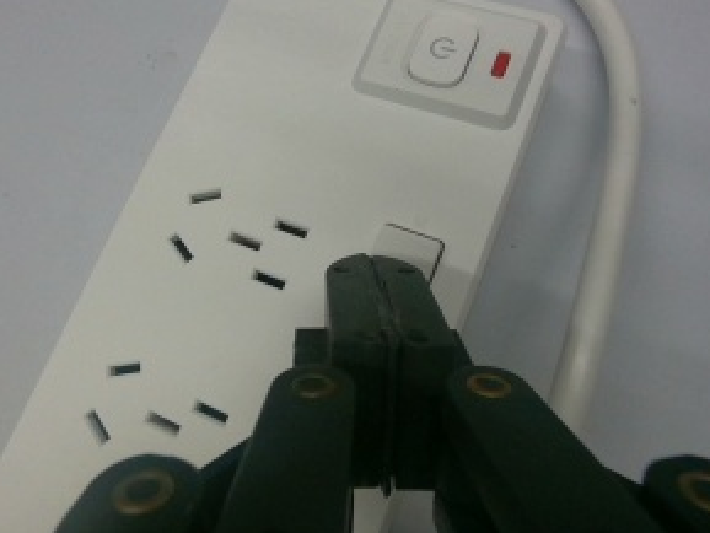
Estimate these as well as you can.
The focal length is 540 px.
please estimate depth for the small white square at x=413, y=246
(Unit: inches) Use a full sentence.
Looking through the camera, the small white square at x=413, y=246 is about 4.6 inches away.
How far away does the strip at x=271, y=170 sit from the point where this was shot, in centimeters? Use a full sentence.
The distance between the lens and the strip at x=271, y=170 is 12.6 centimeters.
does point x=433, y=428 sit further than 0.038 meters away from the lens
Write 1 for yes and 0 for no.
1
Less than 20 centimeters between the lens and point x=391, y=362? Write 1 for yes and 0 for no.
1
